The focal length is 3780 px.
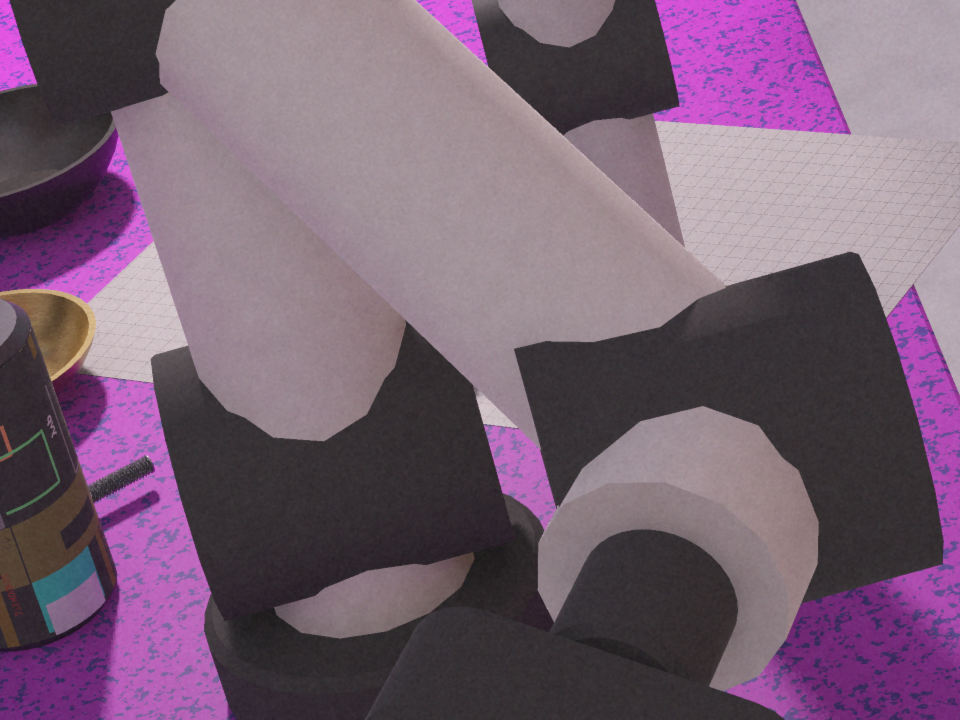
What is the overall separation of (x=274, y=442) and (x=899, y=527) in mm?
267

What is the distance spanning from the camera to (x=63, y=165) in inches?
68.74

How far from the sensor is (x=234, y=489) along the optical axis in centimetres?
126.5

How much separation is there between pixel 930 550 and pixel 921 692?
0.185 meters

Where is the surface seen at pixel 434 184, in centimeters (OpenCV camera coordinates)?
(-1.3, -5.2, 111.7)

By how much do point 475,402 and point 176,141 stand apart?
0.142 m

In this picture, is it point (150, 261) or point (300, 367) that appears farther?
point (150, 261)

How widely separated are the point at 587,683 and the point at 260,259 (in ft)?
0.909

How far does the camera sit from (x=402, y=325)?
1277mm

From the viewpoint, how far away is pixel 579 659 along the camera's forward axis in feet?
3.284

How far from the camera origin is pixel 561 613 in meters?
1.030

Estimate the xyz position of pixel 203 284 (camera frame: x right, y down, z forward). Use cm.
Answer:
(-9.0, -2.5, 123.7)

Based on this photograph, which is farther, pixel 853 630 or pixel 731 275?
pixel 731 275

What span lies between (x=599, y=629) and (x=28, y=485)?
42.2 cm

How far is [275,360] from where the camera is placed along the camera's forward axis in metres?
1.248

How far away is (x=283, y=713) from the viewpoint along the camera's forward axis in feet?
4.287

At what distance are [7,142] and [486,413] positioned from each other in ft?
1.224

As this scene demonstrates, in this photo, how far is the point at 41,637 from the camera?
141.0 centimetres

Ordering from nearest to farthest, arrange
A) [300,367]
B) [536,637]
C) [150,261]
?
[536,637] → [300,367] → [150,261]

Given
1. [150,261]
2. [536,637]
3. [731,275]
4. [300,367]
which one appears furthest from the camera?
[150,261]

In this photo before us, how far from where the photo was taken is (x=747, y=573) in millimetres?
1046

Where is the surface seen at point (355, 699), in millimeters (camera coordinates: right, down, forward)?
(-43, 116, 1292)

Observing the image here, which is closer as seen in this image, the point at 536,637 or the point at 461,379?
the point at 536,637
